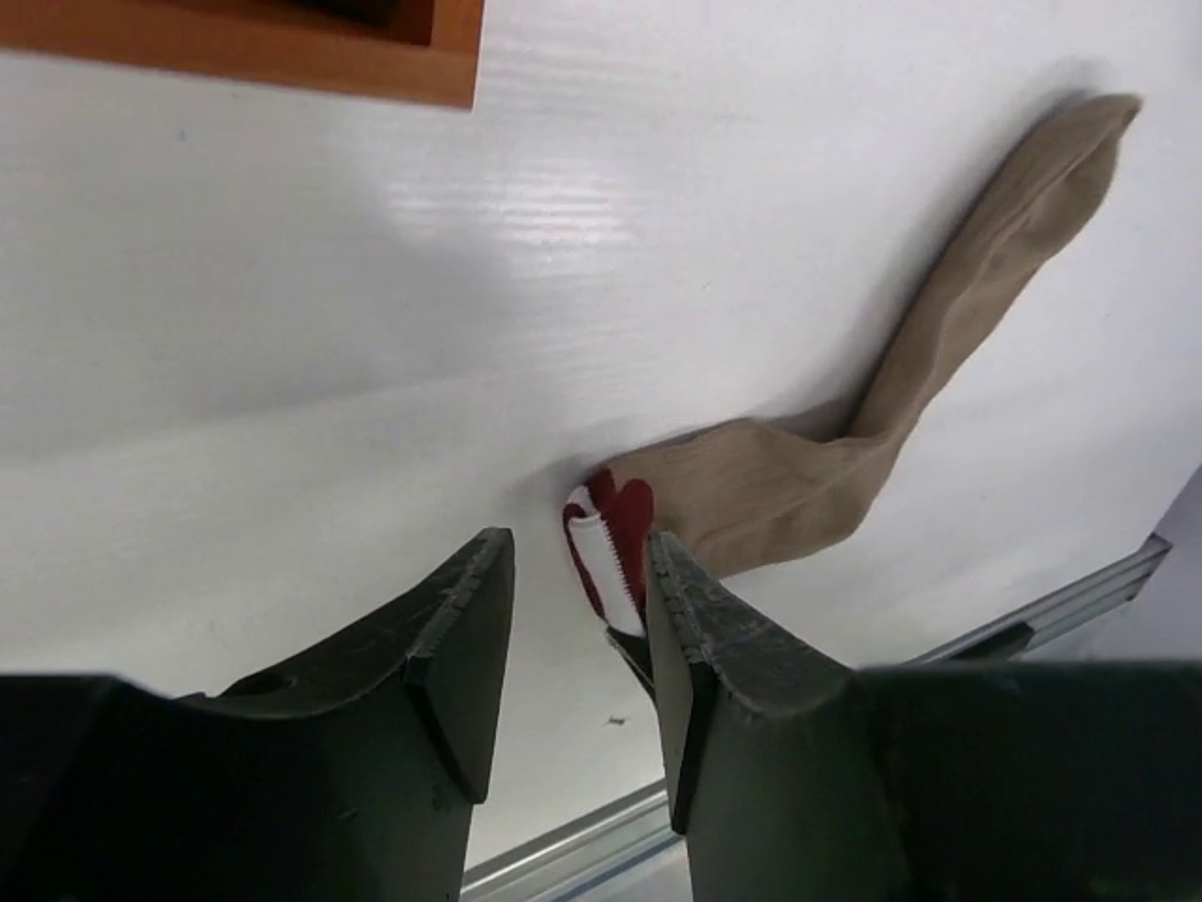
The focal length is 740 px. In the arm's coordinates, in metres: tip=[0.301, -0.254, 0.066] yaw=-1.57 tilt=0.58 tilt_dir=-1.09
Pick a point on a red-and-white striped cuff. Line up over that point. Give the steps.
Red-and-white striped cuff: pixel (607, 521)
Where the gripper would land: (476, 416)
Error right in the picture ~ 0.030 m
Error up in the picture ~ -0.037 m
Picture right, in the arm's axes = (cos(yaw), sin(yaw)) = (cos(-1.57), sin(-1.57)) = (0.001, -1.000)
Picture up, in the arm's axes = (-sin(yaw), cos(yaw)) = (1.000, 0.001)
Move = error right * picture right + error up * picture up = 0.030 * (0.001, -1.000) + (-0.037) * (1.000, 0.001) = (-0.037, -0.030) m
New position = tip + move = (0.301, -0.254) + (-0.037, -0.030) = (0.264, -0.284) m
Length of the move = sqrt((-0.037)**2 + (-0.030)**2) = 0.048 m
Lined up already (within 0.02 m)? 0.048 >= 0.02, so no
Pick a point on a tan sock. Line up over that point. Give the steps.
Tan sock: pixel (754, 493)
Where the gripper would land: (476, 416)
Error right in the picture ~ 0.095 m
Error up in the picture ~ -0.060 m
Picture right, in the arm's axes = (cos(yaw), sin(yaw)) = (cos(-1.57), sin(-1.57)) = (0.001, -1.000)
Picture up, in the arm's axes = (-sin(yaw), cos(yaw)) = (1.000, 0.001)
Move = error right * picture right + error up * picture up = 0.095 * (0.001, -1.000) + (-0.060) * (1.000, 0.001) = (-0.060, -0.095) m
New position = tip + move = (0.301, -0.254) + (-0.060, -0.095) = (0.241, -0.349) m
Length of the move = sqrt((-0.060)**2 + (-0.095)**2) = 0.112 m
Lined up already (within 0.02 m)? 0.112 >= 0.02, so no
